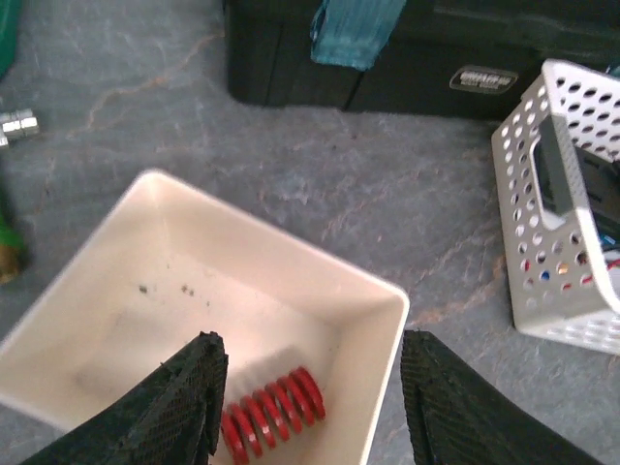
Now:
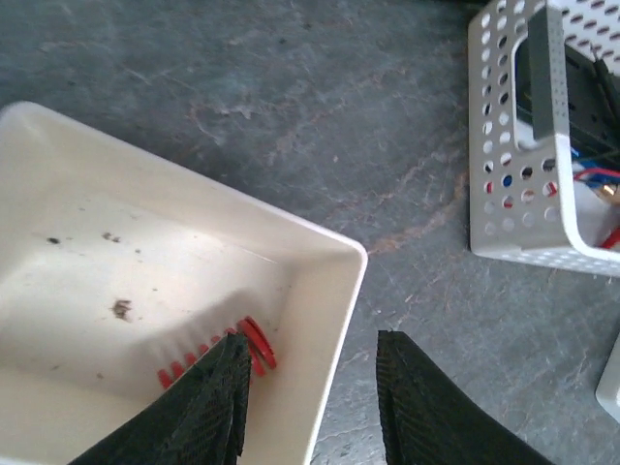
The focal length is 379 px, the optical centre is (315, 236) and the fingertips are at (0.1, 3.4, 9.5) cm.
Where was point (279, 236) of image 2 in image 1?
[329, 292]
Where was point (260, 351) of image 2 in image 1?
[310, 397]
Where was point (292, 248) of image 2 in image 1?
[340, 304]
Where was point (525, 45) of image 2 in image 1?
[540, 145]
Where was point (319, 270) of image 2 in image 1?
[363, 325]
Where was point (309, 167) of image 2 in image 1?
[356, 244]
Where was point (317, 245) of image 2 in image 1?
[362, 297]
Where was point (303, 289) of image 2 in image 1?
[349, 346]
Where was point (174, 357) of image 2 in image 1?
[228, 401]
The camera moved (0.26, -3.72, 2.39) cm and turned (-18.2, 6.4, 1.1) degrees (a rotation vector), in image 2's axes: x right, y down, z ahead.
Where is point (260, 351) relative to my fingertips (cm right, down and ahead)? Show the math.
Same point in image 1: (310, 397)
Lens distortion: small
With the camera's turn undone = (310, 397) rotated by (18.2, -6.4, -1.1) degrees = (271, 269)
Parallax in y = 269 - 351 = -82 px
Pixels from centre = 269 - 236 = 33 px
Depth = (focal length · move down - pixels from centre · move ahead) / parallax = (379 · (-3.72) - 33 · 2.39) / (-82) = (-1409.88 - 78.87) / (-82) = -1488.75 / (-82) = 18.2 cm
Right of the camera = (x - centre x) · depth / focal length = (260 - 315) · 18.2 / 379 = -2.6 cm
Down from the camera = (y - centre y) · depth / focal length = (351 - 236) · 18.2 / 379 = 5.5 cm
From the fingertips = (right, down, depth) - fingertips = (-2.6, 5.5, 18.2) - (0.1, 3.4, 9.5) = (-2.7, 2.1, 8.7) cm
If I closed now, would that point be between the fingertips? no
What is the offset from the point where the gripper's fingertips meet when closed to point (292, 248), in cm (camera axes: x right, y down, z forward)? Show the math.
Same point in image 1: (340, 304)
Lens distortion: small
With the camera's turn undone = (340, 304) rotated by (18.2, -6.4, -1.1) degrees = (297, 182)
Parallax in y = 182 - 248 = -66 px
Pixels from centre = 182 - 236 = -54 px
Depth = (focal length · move down - pixels from centre · move ahead) / parallax = (379 · (-3.72) - (-54) · 2.39) / (-66) = (-1409.88 - (-129.06)) / (-66) = -1280.82 / (-66) = 19.4 cm
Right of the camera = (x - centre x) · depth / focal length = (292 - 315) · 19.4 / 379 = -1.2 cm
Down from the camera = (y - centre y) · depth / focal length = (248 - 236) · 19.4 / 379 = 0.6 cm
From the fingertips = (right, down, depth) - fingertips = (-1.2, 0.6, 19.4) - (0.1, 3.4, 9.5) = (-1.3, -2.8, 9.9) cm
If I closed now, would that point be between the fingertips? no
